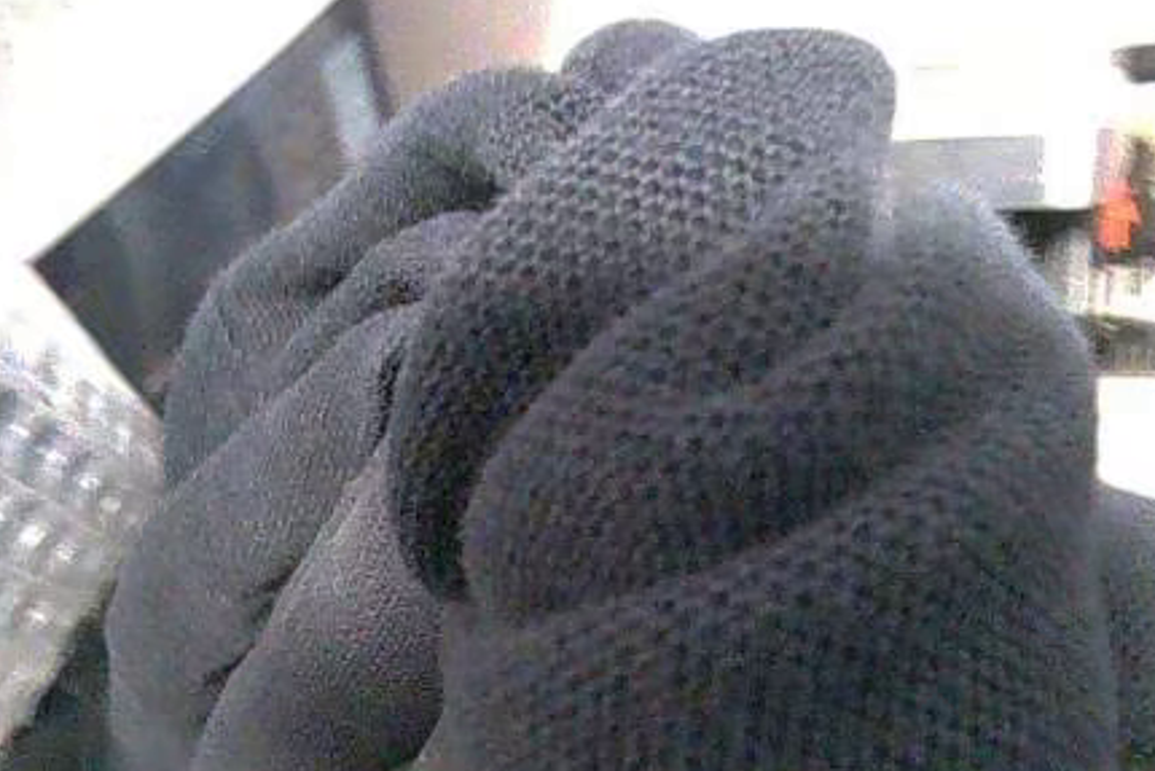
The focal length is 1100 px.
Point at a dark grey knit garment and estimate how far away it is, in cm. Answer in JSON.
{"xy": [742, 425], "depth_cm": 5.3}
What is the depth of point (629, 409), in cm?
5.4
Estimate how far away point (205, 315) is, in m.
0.115
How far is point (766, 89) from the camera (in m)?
0.060
